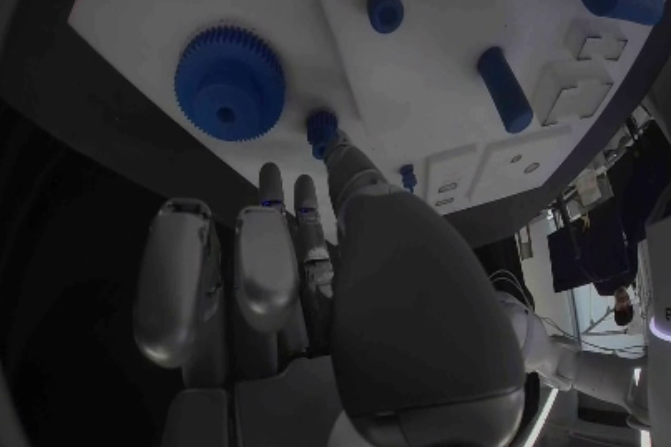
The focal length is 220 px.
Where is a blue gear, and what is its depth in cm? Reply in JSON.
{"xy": [228, 78], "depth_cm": 8.8}
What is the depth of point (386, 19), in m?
0.069
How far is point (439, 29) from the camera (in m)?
0.086
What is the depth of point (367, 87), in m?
0.115
